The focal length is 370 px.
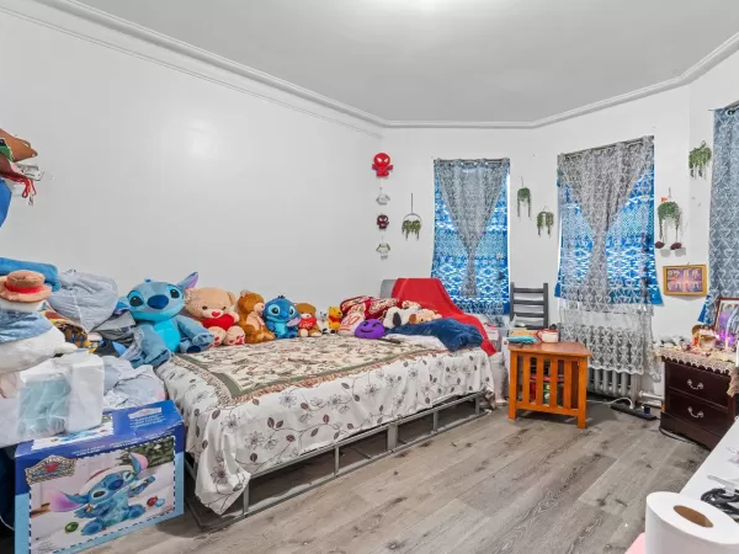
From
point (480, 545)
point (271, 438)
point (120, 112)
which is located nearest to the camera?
point (480, 545)

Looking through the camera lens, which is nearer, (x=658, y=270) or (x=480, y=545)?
(x=480, y=545)

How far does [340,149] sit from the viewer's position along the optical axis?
3843mm

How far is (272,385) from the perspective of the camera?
6.23ft

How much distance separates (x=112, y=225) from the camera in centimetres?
266

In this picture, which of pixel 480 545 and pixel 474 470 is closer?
pixel 480 545

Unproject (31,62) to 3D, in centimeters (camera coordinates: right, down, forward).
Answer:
(-201, -129, 239)

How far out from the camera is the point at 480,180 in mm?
3937

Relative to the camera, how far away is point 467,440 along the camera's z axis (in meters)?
2.49

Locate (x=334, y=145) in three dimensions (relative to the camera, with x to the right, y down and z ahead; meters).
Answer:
(-0.34, -1.32, 3.79)

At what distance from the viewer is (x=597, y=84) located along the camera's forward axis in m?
3.03

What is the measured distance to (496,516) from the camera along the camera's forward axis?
5.61 feet

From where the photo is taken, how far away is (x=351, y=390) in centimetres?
211

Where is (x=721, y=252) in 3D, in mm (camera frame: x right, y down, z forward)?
(2549, -174, 2537)

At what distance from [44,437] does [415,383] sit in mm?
1809

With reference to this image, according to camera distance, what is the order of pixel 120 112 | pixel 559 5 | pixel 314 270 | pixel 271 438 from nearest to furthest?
pixel 271 438 < pixel 559 5 < pixel 120 112 < pixel 314 270

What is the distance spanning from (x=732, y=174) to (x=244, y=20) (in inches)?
137

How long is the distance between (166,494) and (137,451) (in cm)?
26

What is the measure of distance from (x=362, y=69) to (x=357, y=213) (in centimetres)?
140

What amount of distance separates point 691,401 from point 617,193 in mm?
1800

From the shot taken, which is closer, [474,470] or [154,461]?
[154,461]

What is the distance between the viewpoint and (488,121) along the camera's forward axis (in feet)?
12.7

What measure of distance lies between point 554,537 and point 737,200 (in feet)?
8.35
